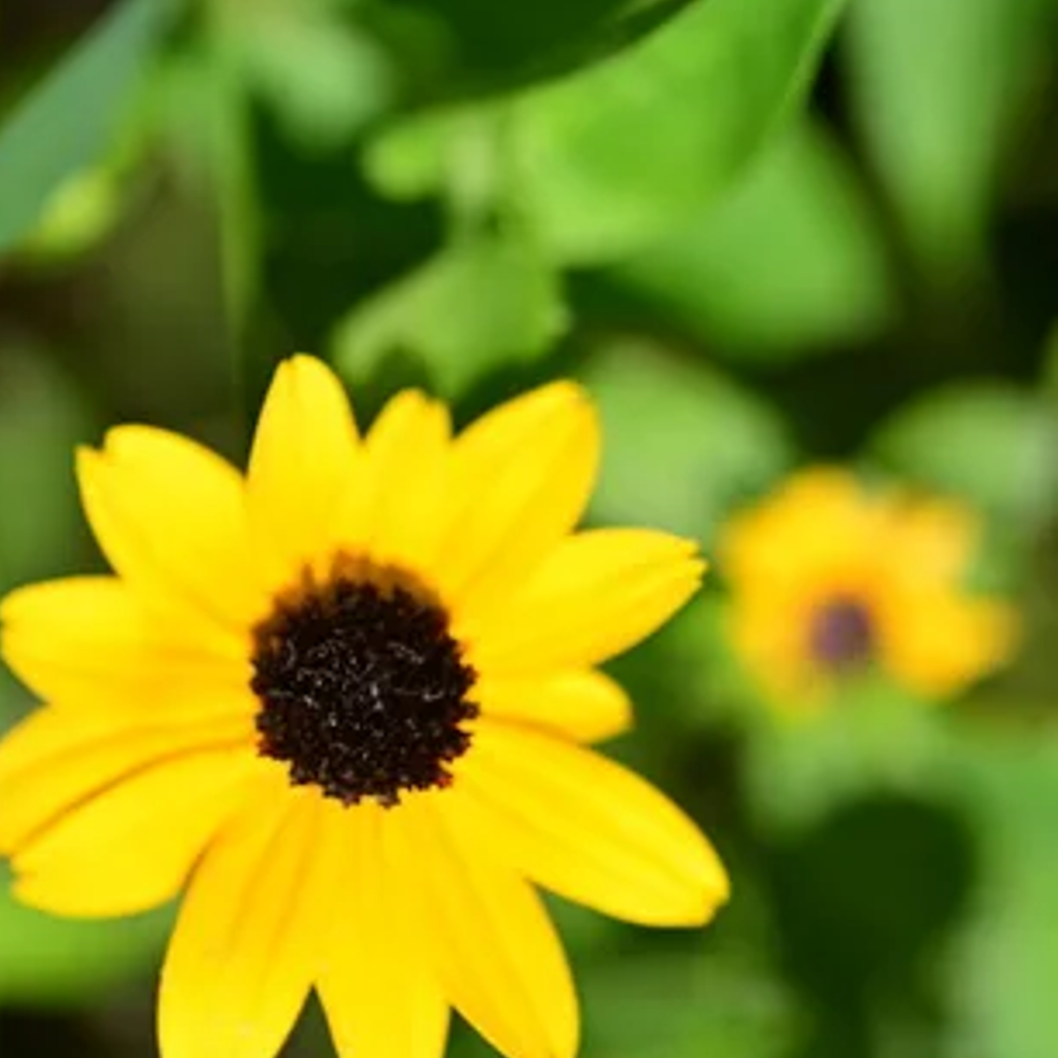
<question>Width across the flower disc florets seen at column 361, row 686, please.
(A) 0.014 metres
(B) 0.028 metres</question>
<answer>A</answer>
